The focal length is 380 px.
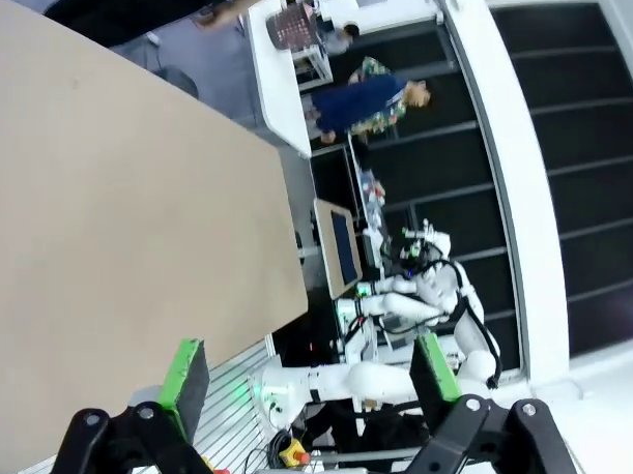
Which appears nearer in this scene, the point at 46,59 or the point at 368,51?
the point at 46,59

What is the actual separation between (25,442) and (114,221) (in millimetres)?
341

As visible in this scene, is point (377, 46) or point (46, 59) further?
point (377, 46)

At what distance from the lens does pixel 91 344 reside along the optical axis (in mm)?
418

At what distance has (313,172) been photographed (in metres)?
4.782

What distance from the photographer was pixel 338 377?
1.073 metres

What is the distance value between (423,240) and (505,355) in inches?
167.35

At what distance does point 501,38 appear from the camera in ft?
13.760

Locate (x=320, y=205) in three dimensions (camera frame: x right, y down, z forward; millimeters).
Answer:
(25, -189, 2247)

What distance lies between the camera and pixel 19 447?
10.38 inches

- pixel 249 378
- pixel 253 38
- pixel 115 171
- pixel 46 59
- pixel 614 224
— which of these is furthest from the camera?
pixel 614 224

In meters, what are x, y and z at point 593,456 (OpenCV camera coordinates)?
(2.501, 1.968, 2.285)

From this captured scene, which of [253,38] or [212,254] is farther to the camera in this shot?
[253,38]

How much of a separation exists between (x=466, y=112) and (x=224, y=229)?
4682 mm

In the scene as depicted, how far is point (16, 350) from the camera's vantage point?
0.304 m

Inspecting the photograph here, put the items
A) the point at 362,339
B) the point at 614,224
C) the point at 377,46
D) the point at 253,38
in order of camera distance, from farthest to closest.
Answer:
the point at 377,46, the point at 614,224, the point at 362,339, the point at 253,38

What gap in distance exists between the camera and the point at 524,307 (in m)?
4.268

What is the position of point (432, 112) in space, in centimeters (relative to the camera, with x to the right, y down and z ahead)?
(156.9, -168.7, 474.1)

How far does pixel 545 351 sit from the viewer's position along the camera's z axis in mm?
4124

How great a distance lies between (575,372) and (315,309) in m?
3.985

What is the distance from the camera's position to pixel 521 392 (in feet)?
13.139

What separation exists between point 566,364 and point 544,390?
1.868 feet

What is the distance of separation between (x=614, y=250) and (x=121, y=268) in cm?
540.9
